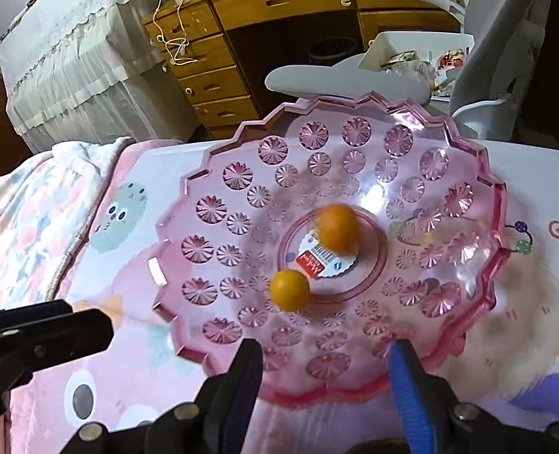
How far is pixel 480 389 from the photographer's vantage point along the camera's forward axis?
182 mm

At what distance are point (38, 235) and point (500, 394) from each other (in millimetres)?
1036

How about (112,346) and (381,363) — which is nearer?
(381,363)

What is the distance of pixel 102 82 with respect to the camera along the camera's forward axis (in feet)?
4.251

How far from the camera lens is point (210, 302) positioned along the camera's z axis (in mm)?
254

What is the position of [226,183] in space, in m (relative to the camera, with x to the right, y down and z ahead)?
(-0.052, -0.042, 0.318)

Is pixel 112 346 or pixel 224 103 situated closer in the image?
pixel 112 346

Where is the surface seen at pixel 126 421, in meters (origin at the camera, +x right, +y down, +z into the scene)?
(-0.155, 0.180, 0.260)

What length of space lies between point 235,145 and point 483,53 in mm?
331

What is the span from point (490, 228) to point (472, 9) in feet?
2.203

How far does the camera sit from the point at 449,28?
792 mm

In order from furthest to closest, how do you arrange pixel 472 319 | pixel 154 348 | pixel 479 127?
pixel 479 127, pixel 154 348, pixel 472 319

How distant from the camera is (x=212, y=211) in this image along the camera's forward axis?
0.307 meters

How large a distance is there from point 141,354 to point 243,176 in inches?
7.95

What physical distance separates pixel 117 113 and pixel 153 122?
0.213 meters

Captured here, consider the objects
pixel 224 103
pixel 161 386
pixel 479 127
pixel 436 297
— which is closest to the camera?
pixel 436 297

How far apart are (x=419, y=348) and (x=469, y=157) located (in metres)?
0.150

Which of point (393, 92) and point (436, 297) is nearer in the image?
point (436, 297)

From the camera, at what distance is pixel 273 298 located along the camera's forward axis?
0.243 m

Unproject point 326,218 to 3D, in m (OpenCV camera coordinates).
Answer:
(0.038, -0.007, 0.266)

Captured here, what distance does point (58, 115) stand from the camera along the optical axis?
1.534 meters

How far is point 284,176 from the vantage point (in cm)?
32.6

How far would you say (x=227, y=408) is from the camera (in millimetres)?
79
